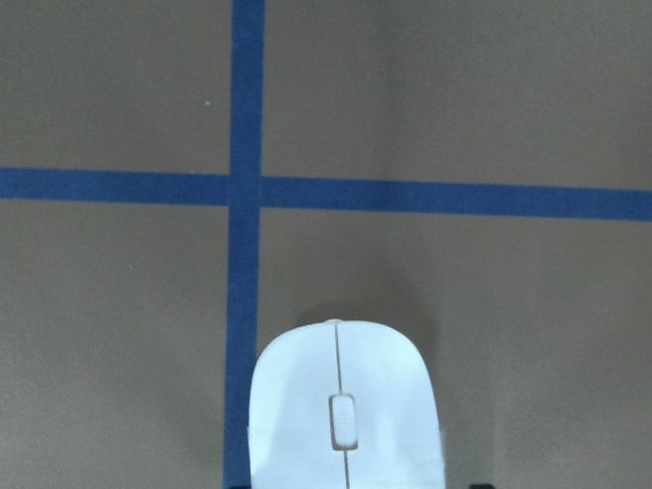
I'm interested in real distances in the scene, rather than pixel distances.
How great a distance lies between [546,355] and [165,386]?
0.128 meters

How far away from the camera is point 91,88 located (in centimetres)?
14.8

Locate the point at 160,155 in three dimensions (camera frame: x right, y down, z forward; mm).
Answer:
(-53, -29, 151)

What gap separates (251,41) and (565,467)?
17.6 cm

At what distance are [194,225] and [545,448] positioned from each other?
141mm

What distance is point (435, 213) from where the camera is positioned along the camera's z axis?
15.3 centimetres

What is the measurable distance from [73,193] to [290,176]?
0.070 metres

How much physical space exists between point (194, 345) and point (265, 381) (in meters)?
0.029

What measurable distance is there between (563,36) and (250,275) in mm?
125

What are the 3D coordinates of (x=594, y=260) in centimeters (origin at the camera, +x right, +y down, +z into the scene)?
(8.8, 0.5, 15.5)

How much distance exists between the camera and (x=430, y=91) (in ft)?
0.489

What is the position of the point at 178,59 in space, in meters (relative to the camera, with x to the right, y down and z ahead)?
(-0.046, -0.058, 0.148)

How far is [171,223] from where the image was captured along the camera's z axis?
0.502 ft

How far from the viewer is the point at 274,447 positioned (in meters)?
0.142

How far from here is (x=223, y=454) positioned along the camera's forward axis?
0.161 metres

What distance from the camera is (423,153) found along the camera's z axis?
0.151 metres

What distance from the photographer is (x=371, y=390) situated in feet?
0.466

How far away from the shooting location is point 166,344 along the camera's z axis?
15.7 cm
